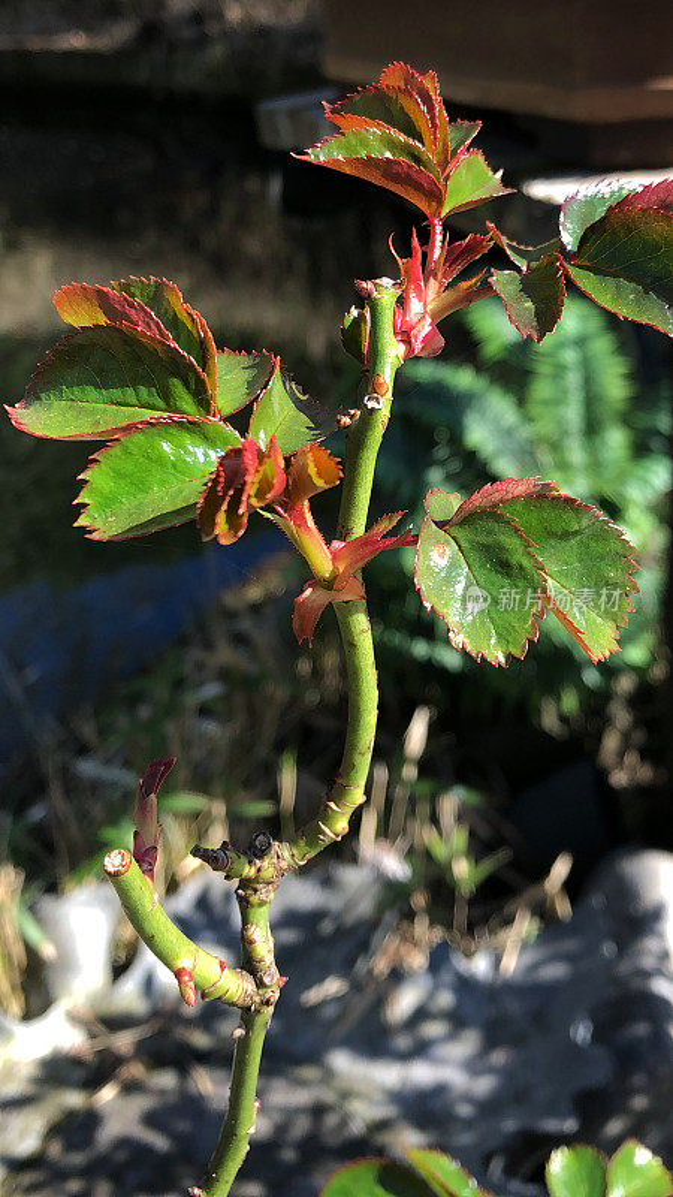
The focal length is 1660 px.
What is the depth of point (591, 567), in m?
0.287
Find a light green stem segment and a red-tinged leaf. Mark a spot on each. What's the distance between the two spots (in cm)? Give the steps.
Light green stem segment: at (358, 612), depth ≈ 30.1 cm
Red-tinged leaf: at (524, 569), depth ≈ 27.8 cm
Offset across the image ≈ 2.9 cm
Depth offset = 30.1 - 27.8 = 2.3 cm
Straight-line distance = √(offset across the image² + depth offset²) = √(2.9² + 2.3²) = 3.7 cm
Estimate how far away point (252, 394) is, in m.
0.297
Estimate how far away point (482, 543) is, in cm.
28.3
